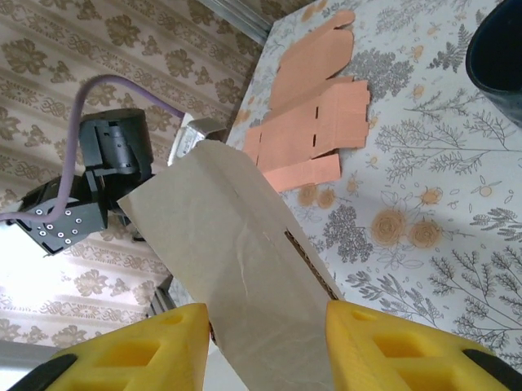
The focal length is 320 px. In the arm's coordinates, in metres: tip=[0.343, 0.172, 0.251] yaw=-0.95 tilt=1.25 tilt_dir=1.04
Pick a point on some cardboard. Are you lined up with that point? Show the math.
Cardboard: pixel (216, 223)
Where the gripper would land, going straight down: (275, 317)
Gap right in the image ≈ -0.001 m
Gap up in the image ≈ 0.025 m
Image right, in the arm's axes = (cos(yaw), sin(yaw)) = (cos(-0.95), sin(-0.95)) = (0.582, -0.813)
Image up, in the arm's axes = (-sin(yaw), cos(yaw)) = (0.813, 0.582)
Move = gap right * image right + gap up * image up = -0.001 * (0.582, -0.813) + 0.025 * (0.813, 0.582) = (0.020, 0.015) m
Goal = tip + move = (0.343, 0.172) + (0.020, 0.015) = (0.363, 0.187) m
Distance to move = sqrt(0.020^2 + 0.015^2) = 0.025 m
Lined up (within 0.02 m)? 0.025 >= 0.02, so no
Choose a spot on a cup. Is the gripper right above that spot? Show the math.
Cup: pixel (493, 56)
Where the gripper would land, going straight down: (275, 317)
Gap right in the image ≈ 0.081 m
Gap up in the image ≈ 0.197 m
Image right, in the arm's axes = (cos(yaw), sin(yaw)) = (cos(-0.95), sin(-0.95)) = (0.582, -0.813)
Image up, in the arm's axes = (-sin(yaw), cos(yaw)) = (0.813, 0.582)
Move = gap right * image right + gap up * image up = 0.081 * (0.582, -0.813) + 0.197 * (0.813, 0.582) = (0.207, 0.049) m
Goal = tip + move = (0.343, 0.172) + (0.207, 0.049) = (0.550, 0.221) m
Distance to move = sqrt(0.207^2 + 0.049^2) = 0.213 m
Lined up (within 0.02 m)? 0.213 >= 0.02, so no
